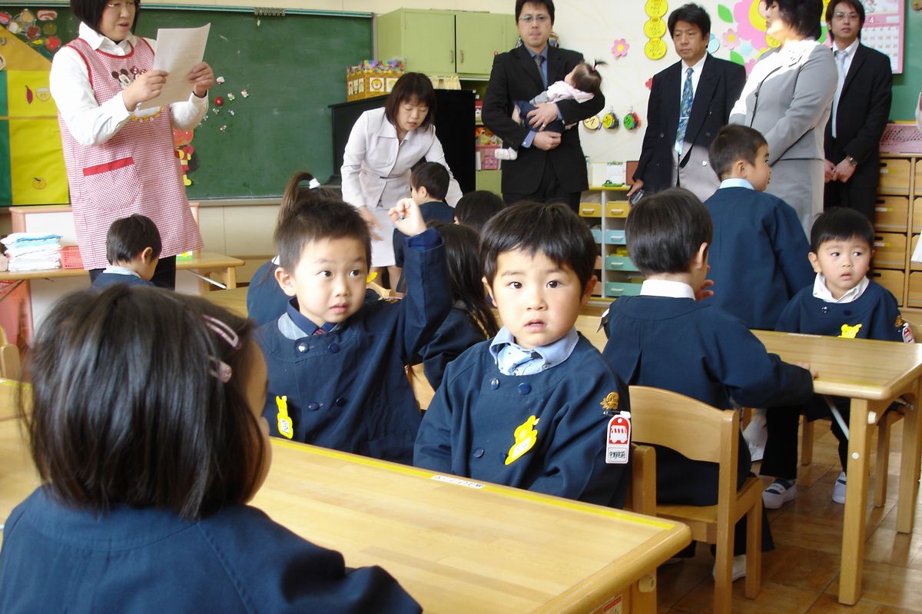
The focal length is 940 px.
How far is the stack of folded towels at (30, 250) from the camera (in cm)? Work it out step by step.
Endpoints: (0, 254), (60, 254)
Actual span ≈ 29.4 cm
Span in the image = 60 - 0 = 60 px
Depth = focal length * actual span / span in the image = 940 * 29.4 / 60 = 460.6 cm
